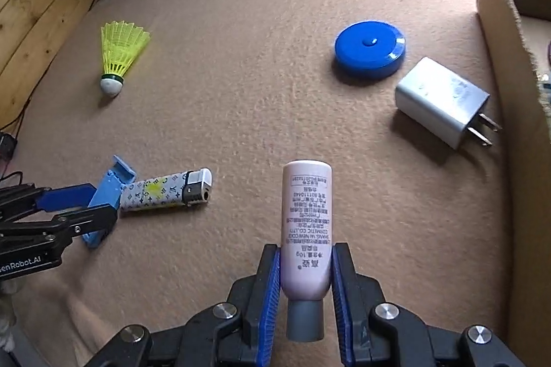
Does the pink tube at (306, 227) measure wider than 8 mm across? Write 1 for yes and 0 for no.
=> 1
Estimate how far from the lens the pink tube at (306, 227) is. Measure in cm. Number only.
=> 11.3
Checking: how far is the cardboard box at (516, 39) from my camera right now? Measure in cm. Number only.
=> 11.4
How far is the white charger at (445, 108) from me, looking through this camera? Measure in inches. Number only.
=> 5.8
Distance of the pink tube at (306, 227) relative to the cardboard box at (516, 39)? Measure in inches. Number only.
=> 5.4
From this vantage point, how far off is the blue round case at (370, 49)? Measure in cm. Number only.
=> 18.9
